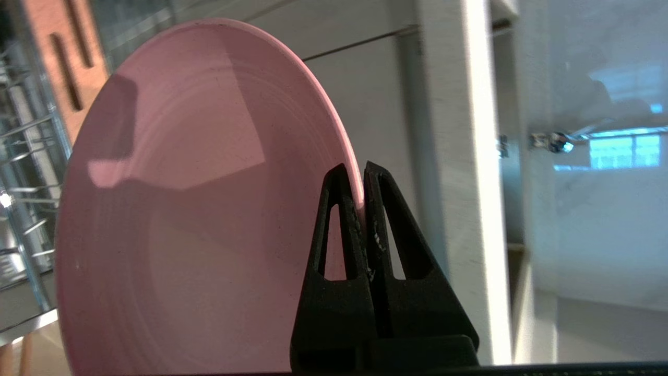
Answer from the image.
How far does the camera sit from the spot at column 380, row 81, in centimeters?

33.7 cm, roughly.

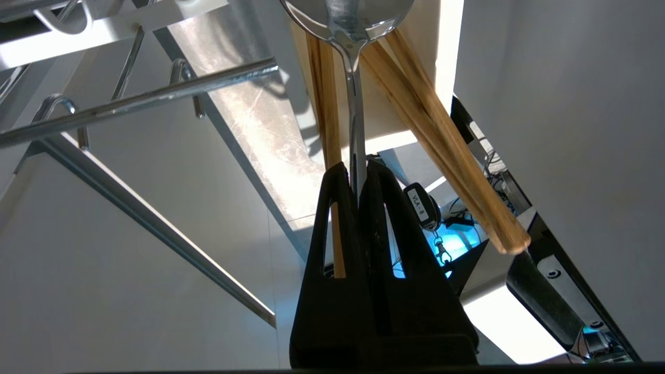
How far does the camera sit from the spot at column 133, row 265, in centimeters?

40.8 cm, roughly.

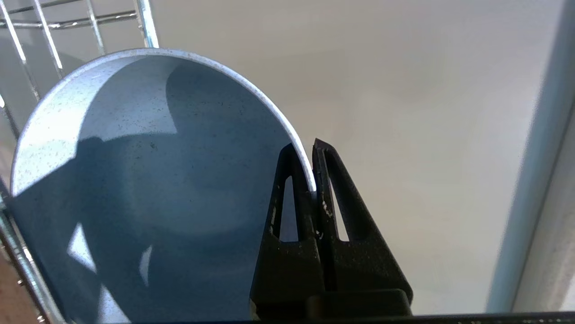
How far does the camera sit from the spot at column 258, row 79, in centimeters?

21.6 cm, roughly.

